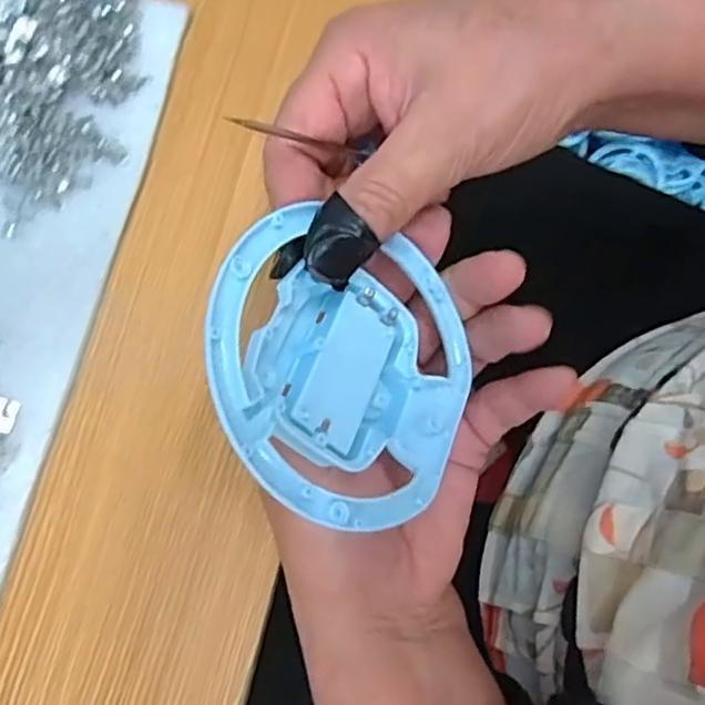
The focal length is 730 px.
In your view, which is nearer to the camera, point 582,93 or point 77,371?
point 582,93

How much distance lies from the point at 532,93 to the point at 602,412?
0.201 meters

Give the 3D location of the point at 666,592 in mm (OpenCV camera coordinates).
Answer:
(117, 89, 270)

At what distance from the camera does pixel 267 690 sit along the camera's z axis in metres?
0.420

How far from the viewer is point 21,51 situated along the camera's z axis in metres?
0.334

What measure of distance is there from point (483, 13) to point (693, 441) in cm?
18.6

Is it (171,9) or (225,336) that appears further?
(171,9)

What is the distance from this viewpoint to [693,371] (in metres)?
0.327

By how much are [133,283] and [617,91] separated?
21.5 cm

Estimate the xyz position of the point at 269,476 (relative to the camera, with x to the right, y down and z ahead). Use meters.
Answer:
(-0.023, 0.035, 0.206)

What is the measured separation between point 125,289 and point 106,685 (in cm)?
16.7

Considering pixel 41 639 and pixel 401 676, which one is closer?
pixel 401 676

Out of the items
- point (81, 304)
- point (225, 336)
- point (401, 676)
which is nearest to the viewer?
point (225, 336)

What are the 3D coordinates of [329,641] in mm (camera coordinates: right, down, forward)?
(-8, 102, 257)

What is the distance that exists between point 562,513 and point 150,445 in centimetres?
19.7

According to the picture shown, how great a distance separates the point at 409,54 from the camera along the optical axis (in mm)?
225

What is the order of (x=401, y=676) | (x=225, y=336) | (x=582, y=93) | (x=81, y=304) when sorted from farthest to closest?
(x=81, y=304) → (x=401, y=676) → (x=582, y=93) → (x=225, y=336)

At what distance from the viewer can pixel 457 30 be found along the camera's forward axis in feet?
0.736

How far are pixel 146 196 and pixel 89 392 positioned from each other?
95mm

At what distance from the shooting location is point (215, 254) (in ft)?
1.126

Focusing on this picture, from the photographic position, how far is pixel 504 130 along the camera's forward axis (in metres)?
0.228

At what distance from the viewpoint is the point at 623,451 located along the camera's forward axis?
31.7cm

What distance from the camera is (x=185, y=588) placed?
0.986 feet
